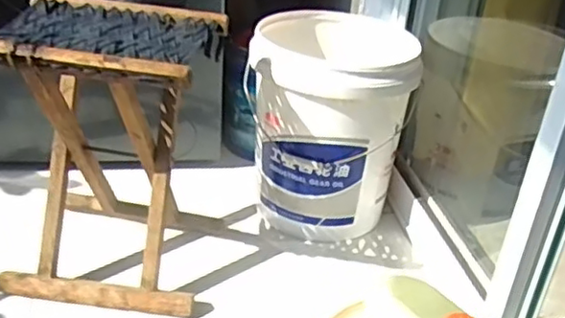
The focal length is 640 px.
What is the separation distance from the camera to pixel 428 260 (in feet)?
3.971

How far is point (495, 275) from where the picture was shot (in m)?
0.973

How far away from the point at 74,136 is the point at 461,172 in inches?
28.17

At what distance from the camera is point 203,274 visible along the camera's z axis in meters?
1.135

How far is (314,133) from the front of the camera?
3.700 ft

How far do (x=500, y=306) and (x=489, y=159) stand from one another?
1.163 ft

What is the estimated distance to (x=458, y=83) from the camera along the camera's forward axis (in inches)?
51.08

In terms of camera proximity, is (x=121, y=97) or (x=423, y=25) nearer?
(x=121, y=97)

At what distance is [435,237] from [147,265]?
0.530 m

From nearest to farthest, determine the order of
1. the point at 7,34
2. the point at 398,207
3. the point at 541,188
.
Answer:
1. the point at 541,188
2. the point at 7,34
3. the point at 398,207

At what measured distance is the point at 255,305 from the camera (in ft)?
3.398

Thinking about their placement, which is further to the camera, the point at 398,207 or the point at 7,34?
the point at 398,207

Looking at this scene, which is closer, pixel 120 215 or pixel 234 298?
pixel 234 298

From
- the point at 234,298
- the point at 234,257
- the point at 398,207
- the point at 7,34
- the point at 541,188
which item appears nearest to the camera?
the point at 541,188

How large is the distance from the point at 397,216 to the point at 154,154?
536 mm

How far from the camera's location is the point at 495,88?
4.090ft

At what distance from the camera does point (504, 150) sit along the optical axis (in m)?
1.191

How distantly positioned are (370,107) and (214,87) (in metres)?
0.517

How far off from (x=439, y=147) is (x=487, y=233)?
7.85 inches

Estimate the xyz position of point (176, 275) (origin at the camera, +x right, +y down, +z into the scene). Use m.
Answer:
(-0.181, 0.199, 1.113)

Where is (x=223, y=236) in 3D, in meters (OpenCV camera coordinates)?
(-0.111, 0.146, 1.225)

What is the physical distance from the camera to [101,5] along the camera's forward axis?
1067 millimetres

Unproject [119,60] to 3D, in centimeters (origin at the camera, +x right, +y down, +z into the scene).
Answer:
(-20.8, -12.6, 85.1)
